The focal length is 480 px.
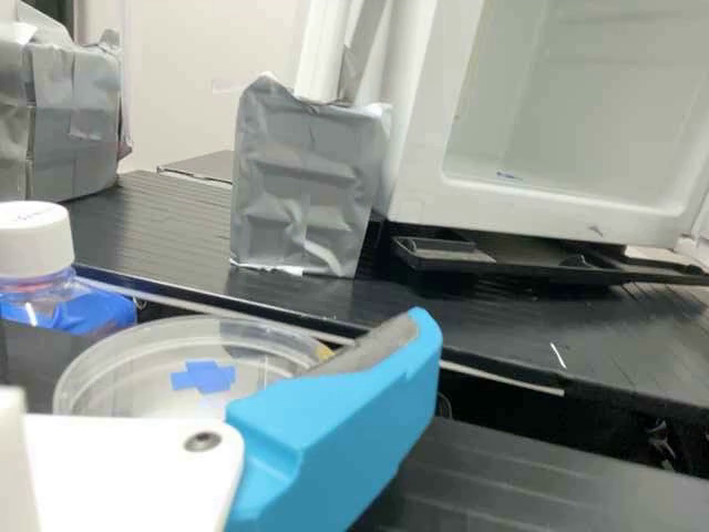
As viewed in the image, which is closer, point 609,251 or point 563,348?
point 563,348

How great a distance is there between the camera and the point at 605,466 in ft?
0.586

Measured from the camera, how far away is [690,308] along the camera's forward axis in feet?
1.339

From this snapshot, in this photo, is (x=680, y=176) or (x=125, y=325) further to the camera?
(x=680, y=176)

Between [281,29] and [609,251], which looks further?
[281,29]

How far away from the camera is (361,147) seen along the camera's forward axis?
307 millimetres

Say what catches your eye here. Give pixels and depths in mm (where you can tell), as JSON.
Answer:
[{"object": "petri dish", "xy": [145, 372]}, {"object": "capped bottle", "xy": [33, 249], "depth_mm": 224}]

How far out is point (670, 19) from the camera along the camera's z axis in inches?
18.60

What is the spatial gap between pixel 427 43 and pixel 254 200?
5.77 inches

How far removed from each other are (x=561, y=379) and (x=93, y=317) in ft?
0.799

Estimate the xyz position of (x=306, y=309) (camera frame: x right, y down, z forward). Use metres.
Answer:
(-0.031, 0.026, 0.283)

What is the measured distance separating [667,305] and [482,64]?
37.6 centimetres

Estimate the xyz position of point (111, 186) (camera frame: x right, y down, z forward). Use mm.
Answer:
(-231, -74, 454)

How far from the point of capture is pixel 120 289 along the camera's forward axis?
0.289 metres

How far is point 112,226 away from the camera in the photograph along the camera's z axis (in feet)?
1.174

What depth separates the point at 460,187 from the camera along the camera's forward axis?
0.352 metres

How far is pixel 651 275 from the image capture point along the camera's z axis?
402 mm

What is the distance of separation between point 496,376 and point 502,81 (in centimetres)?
49.6
